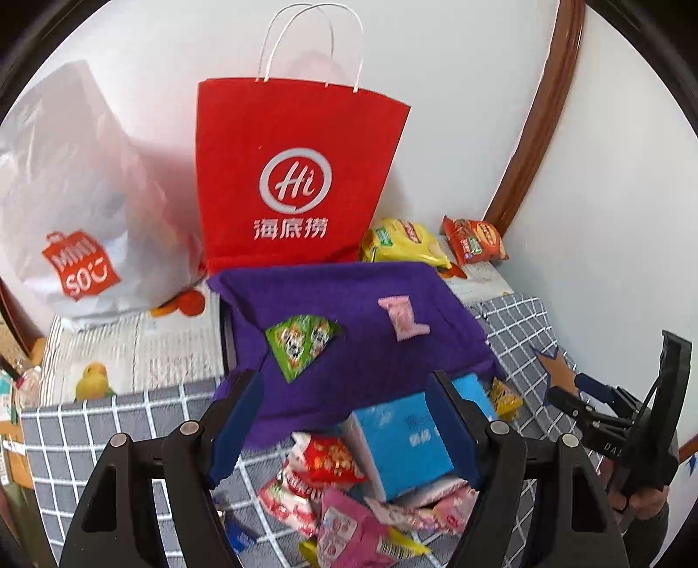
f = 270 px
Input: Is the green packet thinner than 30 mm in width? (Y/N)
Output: N
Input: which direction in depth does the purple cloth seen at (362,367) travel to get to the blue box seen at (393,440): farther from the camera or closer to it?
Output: closer
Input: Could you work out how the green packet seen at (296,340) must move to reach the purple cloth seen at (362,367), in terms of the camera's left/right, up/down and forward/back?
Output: 73 mm to the right, 37 mm down and 27 mm forward
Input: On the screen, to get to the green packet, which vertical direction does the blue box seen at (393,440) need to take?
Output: up
